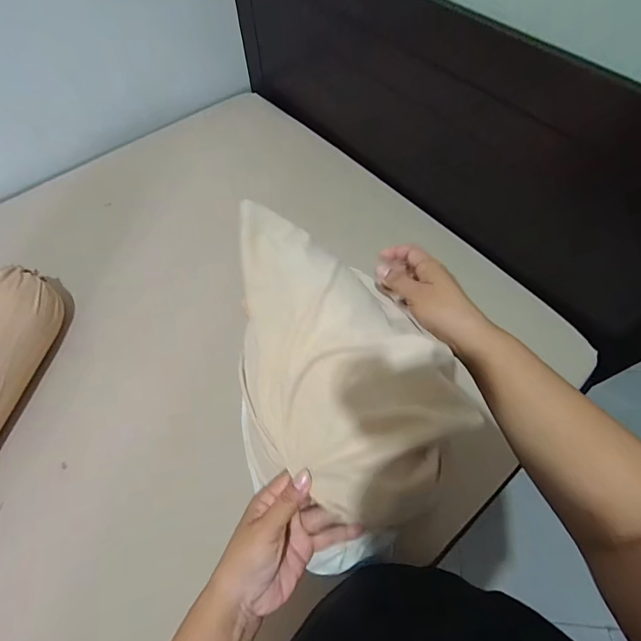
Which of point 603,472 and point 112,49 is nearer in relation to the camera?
point 603,472

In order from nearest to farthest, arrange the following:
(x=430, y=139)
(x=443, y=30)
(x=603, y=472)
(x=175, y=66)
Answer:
(x=603, y=472), (x=443, y=30), (x=430, y=139), (x=175, y=66)

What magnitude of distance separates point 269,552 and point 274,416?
0.11 meters

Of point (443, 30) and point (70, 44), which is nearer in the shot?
point (443, 30)

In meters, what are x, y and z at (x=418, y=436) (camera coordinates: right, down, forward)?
(0.074, 0.088, 0.278)

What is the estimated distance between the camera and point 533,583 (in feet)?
3.13

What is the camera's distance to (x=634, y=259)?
79.3 cm

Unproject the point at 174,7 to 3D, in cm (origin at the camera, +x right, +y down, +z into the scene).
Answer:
(-59.7, -127.8, 149.8)

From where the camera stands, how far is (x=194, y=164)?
139.0 cm

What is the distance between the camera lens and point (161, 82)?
1577 mm

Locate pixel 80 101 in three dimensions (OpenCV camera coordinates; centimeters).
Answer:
(-96.0, -87.8, 146.8)

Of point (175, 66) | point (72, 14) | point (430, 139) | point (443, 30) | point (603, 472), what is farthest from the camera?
point (175, 66)

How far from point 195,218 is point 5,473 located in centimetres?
100.1

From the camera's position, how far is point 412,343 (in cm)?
32.5

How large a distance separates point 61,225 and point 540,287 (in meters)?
1.54

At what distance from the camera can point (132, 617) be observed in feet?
2.95

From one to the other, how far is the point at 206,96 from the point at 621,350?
6.101 ft

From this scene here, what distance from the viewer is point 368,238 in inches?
53.42

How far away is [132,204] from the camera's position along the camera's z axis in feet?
4.34

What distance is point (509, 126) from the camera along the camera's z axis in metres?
0.85

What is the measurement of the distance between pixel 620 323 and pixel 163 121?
1860 mm

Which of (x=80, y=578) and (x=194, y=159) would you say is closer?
(x=80, y=578)

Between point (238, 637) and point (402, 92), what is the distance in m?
1.18
